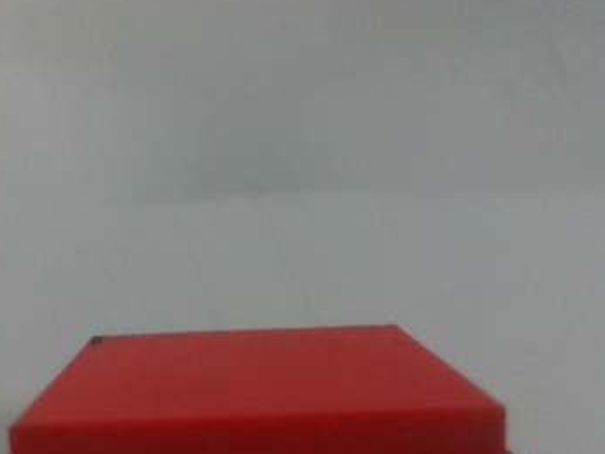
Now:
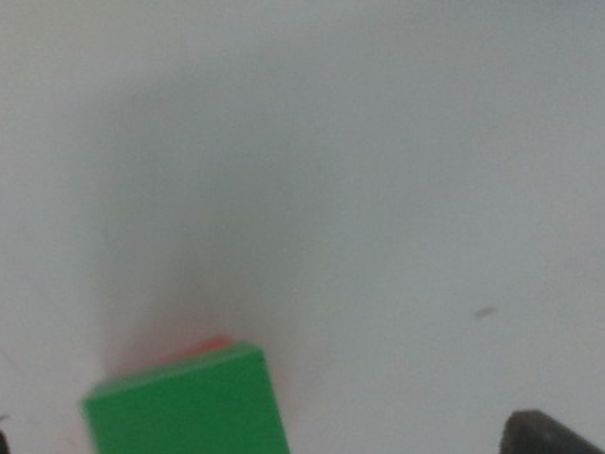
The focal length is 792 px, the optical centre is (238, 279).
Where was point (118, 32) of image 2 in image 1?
out of view
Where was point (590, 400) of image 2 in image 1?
out of view
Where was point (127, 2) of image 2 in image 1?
out of view
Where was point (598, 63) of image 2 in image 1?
out of view
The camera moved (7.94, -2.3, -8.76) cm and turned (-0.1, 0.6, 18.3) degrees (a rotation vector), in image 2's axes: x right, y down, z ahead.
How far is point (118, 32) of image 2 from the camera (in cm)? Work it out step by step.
Same point in image 1: out of view, so can't triangulate
Estimated depth ≈ 31.0 cm
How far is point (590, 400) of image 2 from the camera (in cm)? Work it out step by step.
Same point in image 1: out of view, so can't triangulate
Estimated depth ≈ 32.1 cm
